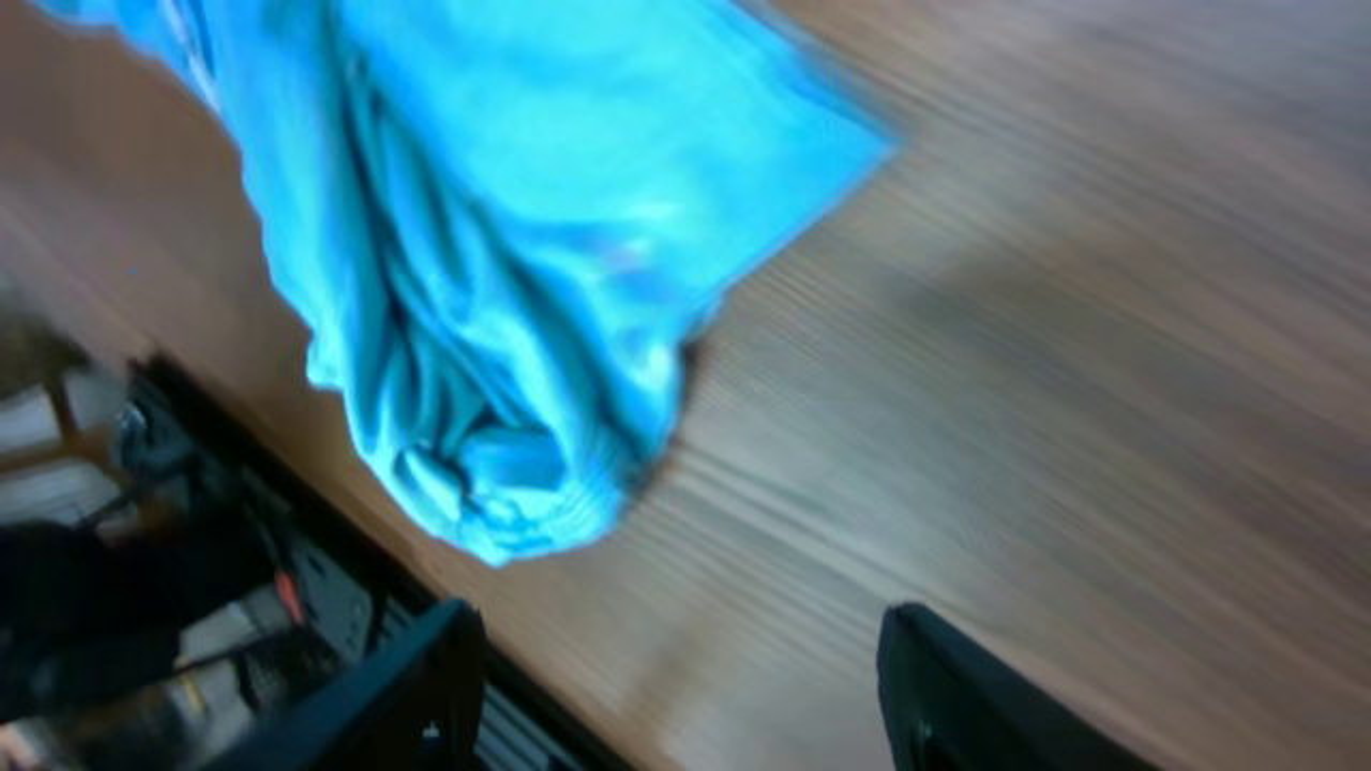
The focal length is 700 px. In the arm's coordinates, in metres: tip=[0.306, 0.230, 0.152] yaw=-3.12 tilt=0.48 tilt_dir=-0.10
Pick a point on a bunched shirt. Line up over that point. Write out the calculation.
Bunched shirt: at (515, 236)
Going straight down, the gripper lands at: (902, 335)
Gap right in the image ≈ -0.155 m
Gap up in the image ≈ 0.019 m
Image right, in the arm's axes = (cos(yaw), sin(yaw)) = (cos(-3.12), sin(-3.12)) = (-1.000, -0.022)
Image up, in the arm's axes = (-sin(yaw), cos(yaw)) = (0.022, -1.000)
Move = gap right × image right + gap up × image up = -0.155 × (-1.000, -0.022) + 0.019 × (0.022, -1.000) = (0.155, -0.016) m
New position = tip + move = (0.306, 0.230) + (0.155, -0.016) = (0.461, 0.214) m
Distance to move = √(0.155² + (-0.016)²) = 0.156 m
Lined up before moving (within 0.02 m)? 0.156 ≥ 0.02, so no
